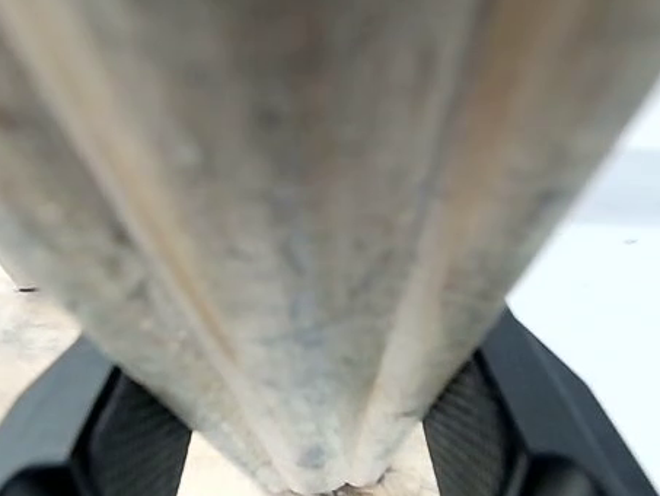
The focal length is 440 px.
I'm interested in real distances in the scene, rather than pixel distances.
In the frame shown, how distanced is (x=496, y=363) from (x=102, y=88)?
5.7 centimetres

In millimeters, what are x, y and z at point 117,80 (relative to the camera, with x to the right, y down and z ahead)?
(-16, -13, 34)

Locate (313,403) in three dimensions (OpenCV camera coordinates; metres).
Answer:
(-0.002, 0.023, 0.064)

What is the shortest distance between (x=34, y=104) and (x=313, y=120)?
22 mm

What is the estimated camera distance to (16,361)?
16.0 cm

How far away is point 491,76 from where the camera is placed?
0.035 meters

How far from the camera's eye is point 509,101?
36 millimetres

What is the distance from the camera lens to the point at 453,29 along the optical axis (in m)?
0.033

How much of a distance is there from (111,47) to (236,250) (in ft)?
0.064

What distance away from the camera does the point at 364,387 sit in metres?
0.065

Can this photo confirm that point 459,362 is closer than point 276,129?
No

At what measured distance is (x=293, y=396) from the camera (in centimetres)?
6.3

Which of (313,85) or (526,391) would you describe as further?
(526,391)

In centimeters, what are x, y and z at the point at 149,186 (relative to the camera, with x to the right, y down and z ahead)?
(-1.6, -0.5, 3.9)

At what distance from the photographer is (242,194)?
0.039 metres

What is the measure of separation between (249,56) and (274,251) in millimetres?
18

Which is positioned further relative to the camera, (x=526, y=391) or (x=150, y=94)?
(x=526, y=391)

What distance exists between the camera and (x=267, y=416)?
2.67 inches

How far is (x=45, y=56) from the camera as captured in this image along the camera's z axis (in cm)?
3.4

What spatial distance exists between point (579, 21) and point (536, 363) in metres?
0.046
